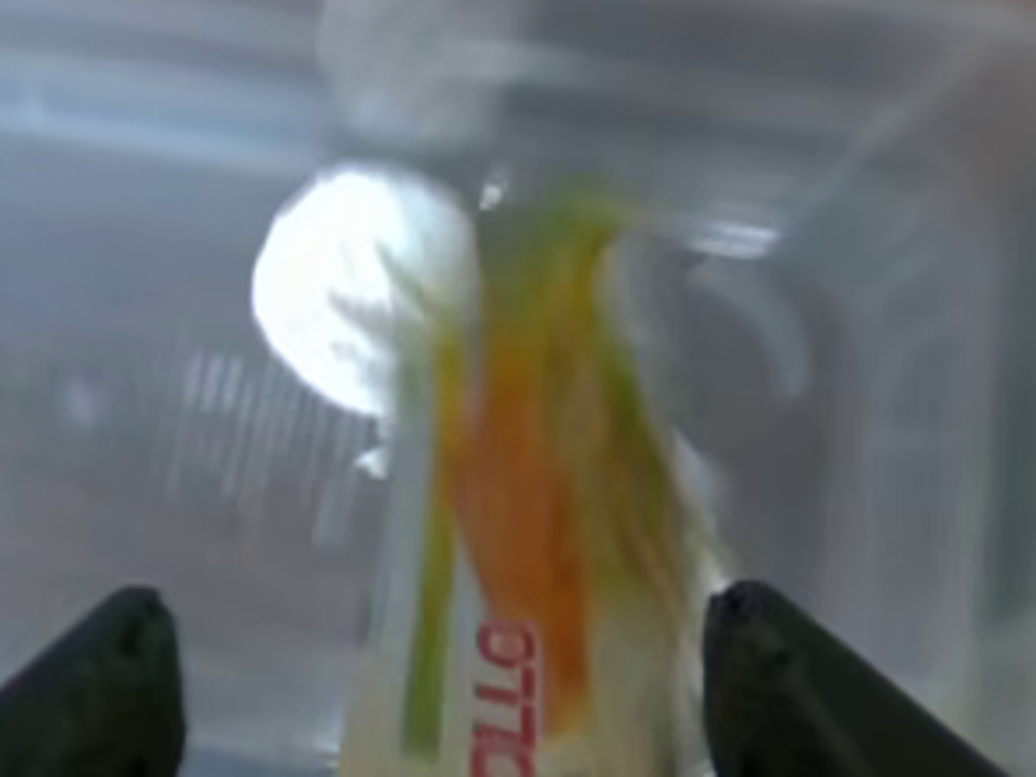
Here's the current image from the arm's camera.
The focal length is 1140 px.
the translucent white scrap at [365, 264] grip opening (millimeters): 45
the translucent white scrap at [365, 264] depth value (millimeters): 210
